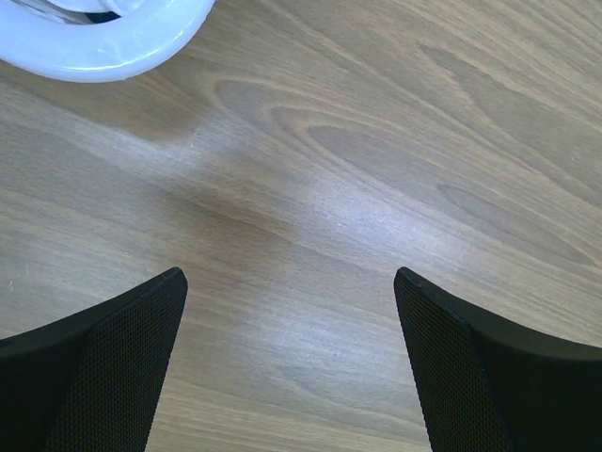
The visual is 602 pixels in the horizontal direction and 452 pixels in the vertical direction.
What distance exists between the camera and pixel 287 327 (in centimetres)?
23.2

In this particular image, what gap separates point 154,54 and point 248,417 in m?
0.216

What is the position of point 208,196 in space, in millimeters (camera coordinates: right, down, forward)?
(-54, -19, 208)

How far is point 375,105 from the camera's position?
0.735 feet

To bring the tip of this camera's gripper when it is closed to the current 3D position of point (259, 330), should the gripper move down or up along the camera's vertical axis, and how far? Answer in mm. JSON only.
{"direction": "down", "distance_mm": 43}

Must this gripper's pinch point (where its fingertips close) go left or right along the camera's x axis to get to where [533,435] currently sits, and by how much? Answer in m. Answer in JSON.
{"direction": "right", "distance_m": 0.046}

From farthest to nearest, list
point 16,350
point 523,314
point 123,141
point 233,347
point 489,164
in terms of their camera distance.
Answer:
1. point 523,314
2. point 489,164
3. point 233,347
4. point 123,141
5. point 16,350

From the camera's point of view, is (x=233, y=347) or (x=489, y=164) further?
(x=489, y=164)

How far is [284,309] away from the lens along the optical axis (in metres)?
0.229

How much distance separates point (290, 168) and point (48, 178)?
128mm

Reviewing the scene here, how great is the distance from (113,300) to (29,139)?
0.130m

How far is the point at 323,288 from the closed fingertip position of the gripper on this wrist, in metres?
0.088

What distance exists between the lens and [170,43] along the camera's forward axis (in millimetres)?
100

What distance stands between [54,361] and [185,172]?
0.144 metres

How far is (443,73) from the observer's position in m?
0.232

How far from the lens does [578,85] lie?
0.257 meters

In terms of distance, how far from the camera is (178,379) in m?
0.220

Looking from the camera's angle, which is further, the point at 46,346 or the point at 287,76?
the point at 287,76

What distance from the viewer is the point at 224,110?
204 millimetres

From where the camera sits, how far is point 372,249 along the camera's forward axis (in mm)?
237

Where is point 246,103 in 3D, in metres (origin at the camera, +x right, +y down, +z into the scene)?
(-0.032, -0.071, 0.206)

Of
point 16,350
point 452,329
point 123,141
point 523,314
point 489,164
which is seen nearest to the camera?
point 16,350

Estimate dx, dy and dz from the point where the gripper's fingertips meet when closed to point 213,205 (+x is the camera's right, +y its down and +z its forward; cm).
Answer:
(-4.5, -3.3, 6.1)

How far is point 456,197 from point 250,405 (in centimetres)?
19.2

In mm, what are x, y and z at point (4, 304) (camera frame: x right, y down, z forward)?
(-158, 39, 192)

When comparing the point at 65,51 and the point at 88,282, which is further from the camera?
the point at 88,282

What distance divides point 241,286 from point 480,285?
0.169 m
